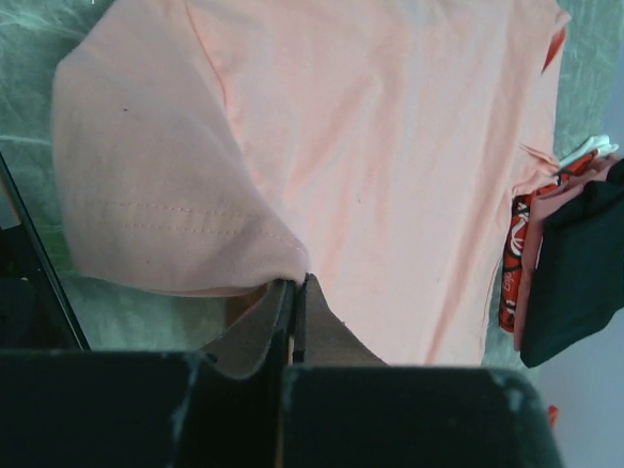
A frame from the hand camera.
Q1. Which object, the spot at pixel (170, 262) or the spot at pixel (519, 41), has more distance to the camera?
A1. The spot at pixel (519, 41)

Q2. From where this photo was taken, how far away is the spot at pixel (472, 126)?
A2. Roughly 16.2 in

Q3. What's the spatial distance between the spot at pixel (519, 41) and the spot at pixel (97, 149)?
A3. Roughly 15.8 in

